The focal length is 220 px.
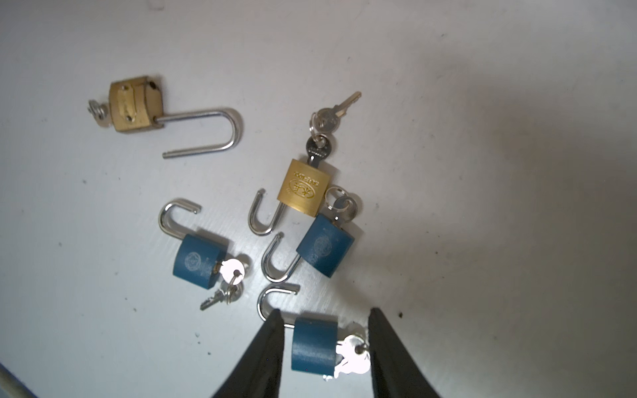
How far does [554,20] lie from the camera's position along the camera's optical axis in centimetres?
12.2

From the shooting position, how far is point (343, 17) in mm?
135

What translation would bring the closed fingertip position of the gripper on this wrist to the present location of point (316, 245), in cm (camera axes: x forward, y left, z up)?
(2.8, 0.4, 2.4)

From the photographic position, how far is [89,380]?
0.486 ft

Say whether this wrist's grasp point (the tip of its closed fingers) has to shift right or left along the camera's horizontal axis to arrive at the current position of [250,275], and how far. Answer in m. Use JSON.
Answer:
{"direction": "left", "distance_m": 0.046}

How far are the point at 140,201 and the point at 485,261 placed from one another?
21.4cm

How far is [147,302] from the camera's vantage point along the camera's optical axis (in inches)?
5.69

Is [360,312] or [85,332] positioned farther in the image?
[85,332]

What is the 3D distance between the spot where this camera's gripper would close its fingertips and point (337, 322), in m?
0.04

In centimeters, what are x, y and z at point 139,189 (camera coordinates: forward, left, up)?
(14.8, 12.5, 0.3)

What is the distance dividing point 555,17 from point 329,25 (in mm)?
125

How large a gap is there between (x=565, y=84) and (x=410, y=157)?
8.9 centimetres

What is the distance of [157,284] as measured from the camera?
144 millimetres

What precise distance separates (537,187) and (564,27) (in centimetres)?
8.4

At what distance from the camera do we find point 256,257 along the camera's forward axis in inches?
5.40

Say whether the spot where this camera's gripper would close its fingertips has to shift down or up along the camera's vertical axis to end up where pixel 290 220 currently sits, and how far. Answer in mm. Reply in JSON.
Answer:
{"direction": "up", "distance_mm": 35}

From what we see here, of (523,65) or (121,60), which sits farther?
(121,60)

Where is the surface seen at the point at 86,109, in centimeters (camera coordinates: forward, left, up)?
(15.4, 16.7, 5.4)

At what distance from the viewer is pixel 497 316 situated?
12.0 centimetres

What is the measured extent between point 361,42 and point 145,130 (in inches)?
5.84

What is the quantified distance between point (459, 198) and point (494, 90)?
2.37 inches

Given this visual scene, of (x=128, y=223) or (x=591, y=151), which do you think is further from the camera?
(x=128, y=223)

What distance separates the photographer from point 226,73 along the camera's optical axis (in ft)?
0.47

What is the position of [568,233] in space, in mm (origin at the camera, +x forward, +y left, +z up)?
(118, -128, -20)

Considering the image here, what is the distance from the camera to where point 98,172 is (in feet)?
0.50
